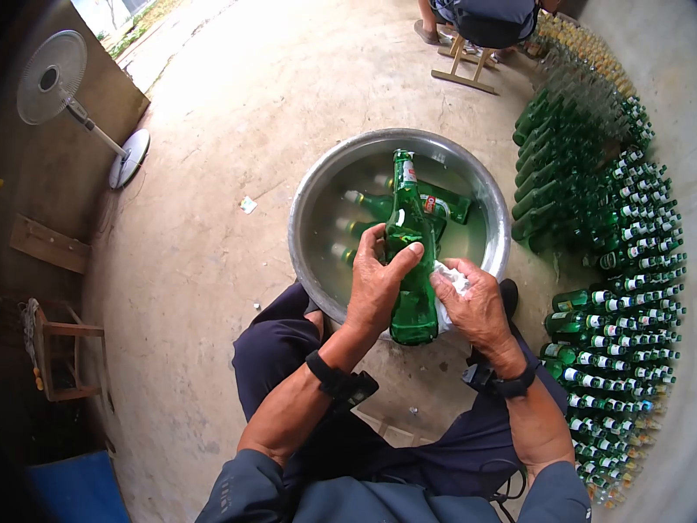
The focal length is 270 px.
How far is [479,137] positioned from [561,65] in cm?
65.5

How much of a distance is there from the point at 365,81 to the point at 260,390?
1189 millimetres

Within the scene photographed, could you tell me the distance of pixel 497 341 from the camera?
0.262 metres

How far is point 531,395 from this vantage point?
24.1 cm

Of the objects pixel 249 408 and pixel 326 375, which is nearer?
pixel 326 375

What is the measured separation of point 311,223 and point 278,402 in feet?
1.272

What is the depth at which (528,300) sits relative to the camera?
0.743m

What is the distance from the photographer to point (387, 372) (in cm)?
75.1

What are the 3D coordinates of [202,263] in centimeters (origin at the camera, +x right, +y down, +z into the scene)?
(-54.4, 0.9, 89.1)

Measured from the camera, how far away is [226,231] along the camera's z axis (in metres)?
0.903

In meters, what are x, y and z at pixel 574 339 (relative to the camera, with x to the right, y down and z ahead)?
(0.685, 0.247, 0.578)

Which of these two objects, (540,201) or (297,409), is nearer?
(297,409)

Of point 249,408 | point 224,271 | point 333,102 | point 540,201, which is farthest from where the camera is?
point 333,102

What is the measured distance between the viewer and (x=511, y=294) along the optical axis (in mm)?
724

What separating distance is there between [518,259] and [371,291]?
0.721 meters

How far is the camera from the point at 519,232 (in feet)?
2.488

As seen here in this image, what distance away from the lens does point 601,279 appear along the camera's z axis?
69.1 cm

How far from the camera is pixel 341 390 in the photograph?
1.044ft

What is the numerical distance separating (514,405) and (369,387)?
20.1 cm

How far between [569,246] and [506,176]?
365mm

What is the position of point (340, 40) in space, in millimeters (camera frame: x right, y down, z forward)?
(-88, -1194, 1090)

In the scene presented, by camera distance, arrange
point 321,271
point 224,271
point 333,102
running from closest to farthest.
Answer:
1. point 321,271
2. point 224,271
3. point 333,102

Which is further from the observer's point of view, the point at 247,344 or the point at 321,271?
the point at 321,271
